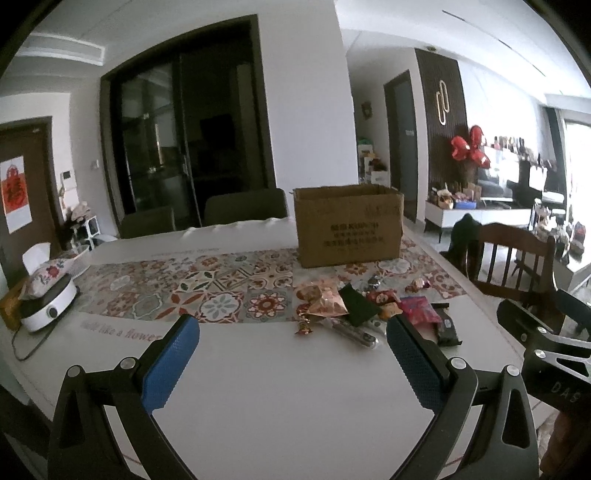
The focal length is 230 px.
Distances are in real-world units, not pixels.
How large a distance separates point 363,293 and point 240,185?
160.3cm

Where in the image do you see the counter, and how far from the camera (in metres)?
(259,388), 0.239 metres

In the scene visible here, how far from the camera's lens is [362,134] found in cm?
406.7

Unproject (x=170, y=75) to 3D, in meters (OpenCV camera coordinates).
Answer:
(-1.017, -1.459, 1.253)

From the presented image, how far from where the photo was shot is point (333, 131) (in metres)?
1.406

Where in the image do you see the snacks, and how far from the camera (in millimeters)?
(369, 310), 327 millimeters

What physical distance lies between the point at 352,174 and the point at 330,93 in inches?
24.36

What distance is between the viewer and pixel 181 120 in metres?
1.441

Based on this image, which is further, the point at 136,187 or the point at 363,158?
the point at 363,158

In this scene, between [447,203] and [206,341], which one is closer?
[206,341]

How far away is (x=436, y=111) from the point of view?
6.067 ft

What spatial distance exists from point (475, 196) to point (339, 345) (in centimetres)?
279.3

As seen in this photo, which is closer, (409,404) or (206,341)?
(409,404)

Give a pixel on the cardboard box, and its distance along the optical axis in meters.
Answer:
(348, 225), 0.454 meters

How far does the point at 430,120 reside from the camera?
75.36 inches

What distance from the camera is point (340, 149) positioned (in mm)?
1463

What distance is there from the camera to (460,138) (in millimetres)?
1861

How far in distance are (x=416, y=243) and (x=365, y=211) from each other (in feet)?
0.753

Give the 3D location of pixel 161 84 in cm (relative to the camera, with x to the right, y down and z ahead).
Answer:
(-110.1, -140.5, 128.0)

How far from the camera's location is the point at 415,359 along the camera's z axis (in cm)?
7.4
